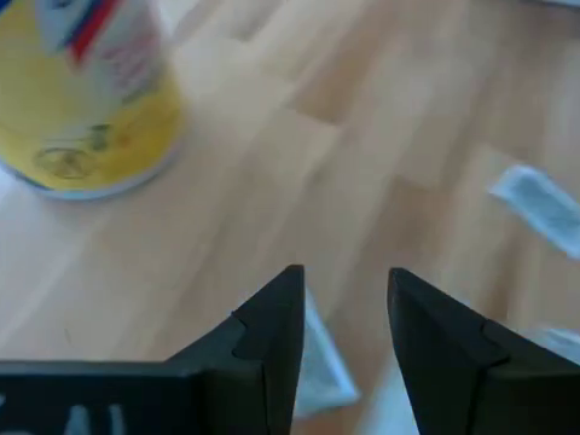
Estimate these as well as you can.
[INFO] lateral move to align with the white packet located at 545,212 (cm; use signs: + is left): -12.6
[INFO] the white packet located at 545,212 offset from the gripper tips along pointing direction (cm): 12.6
